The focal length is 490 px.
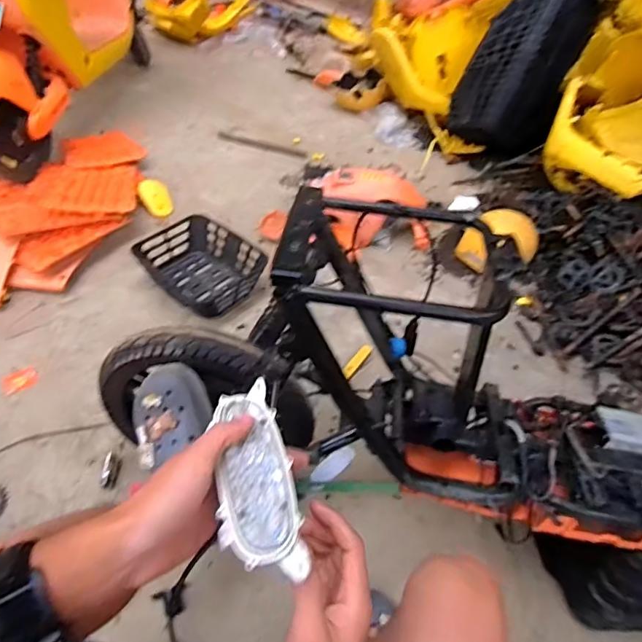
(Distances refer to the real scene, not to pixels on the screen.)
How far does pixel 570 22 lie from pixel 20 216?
192.5cm

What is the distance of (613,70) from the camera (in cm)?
162.5

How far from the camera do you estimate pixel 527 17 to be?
1.822 m

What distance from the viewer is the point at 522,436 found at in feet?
2.700

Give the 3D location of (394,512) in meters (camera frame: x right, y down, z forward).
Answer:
(0.147, 0.388, 1.026)

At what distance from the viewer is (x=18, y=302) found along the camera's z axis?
127.7 cm

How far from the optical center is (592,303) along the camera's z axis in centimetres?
139.9

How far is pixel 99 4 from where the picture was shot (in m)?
1.953

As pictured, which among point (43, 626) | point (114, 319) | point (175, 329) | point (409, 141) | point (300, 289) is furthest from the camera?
point (409, 141)

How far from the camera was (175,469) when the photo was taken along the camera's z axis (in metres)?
0.337

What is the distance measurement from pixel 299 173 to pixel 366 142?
1.399 feet

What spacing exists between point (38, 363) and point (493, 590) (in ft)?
3.566

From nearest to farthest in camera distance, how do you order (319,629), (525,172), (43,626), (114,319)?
(43,626) < (319,629) < (114,319) < (525,172)

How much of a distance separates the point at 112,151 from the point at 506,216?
4.604 feet

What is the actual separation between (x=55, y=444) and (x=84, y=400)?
0.384 feet

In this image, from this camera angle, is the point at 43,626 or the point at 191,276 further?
the point at 191,276

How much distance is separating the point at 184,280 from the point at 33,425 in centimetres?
54.0

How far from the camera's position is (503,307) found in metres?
0.538

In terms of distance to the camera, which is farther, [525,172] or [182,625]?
[525,172]

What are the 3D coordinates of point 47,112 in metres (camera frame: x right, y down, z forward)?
(-0.936, -0.712, 1.566)

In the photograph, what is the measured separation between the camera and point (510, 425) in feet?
2.761

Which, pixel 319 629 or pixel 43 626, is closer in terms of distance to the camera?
pixel 43 626

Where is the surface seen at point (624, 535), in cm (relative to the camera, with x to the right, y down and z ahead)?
(47.0, 33.2, 80.6)
